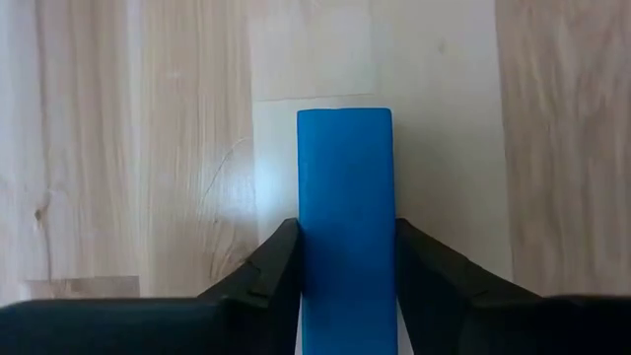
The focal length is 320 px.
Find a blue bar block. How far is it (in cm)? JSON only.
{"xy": [345, 136], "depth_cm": 9.0}
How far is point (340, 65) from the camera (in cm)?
10.3
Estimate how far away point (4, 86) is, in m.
0.10
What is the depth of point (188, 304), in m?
0.04
